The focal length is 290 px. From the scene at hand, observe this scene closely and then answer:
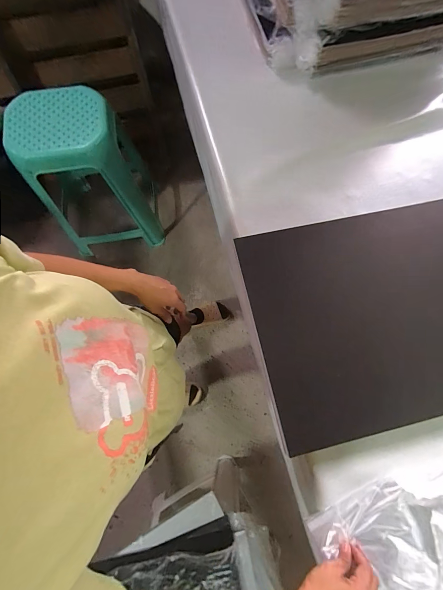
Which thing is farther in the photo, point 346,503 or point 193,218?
point 193,218

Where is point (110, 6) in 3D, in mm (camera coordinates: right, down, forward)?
(-374, -971, 993)

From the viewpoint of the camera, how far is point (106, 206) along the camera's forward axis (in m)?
1.517

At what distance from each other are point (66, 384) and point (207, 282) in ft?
3.795

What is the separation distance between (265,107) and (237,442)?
117.8 cm

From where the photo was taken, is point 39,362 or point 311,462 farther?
point 311,462

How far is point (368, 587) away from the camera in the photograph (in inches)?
14.42

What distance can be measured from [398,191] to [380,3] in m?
0.340

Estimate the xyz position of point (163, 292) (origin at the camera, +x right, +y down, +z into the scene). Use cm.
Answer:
(-11.0, -0.5, 55.2)

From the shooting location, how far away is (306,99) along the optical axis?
25.82 inches

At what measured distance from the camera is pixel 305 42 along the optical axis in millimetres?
594

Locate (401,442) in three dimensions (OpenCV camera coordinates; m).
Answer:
(0.299, 0.244, 0.467)

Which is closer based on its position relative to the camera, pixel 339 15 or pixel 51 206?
pixel 339 15

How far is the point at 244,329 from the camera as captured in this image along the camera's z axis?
4.299 ft

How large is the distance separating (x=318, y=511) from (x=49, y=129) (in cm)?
115.8

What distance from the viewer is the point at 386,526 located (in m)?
0.428

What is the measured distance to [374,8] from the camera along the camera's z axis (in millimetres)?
541

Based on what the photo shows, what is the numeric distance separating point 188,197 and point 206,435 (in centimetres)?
111.6

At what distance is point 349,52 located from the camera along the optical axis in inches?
23.96

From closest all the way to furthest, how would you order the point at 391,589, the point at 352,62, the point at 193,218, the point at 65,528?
1. the point at 65,528
2. the point at 391,589
3. the point at 352,62
4. the point at 193,218

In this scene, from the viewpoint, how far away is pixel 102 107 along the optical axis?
35.68 inches

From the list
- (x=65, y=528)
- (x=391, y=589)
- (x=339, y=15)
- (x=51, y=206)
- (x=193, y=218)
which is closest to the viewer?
(x=65, y=528)

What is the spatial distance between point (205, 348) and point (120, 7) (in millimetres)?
1271
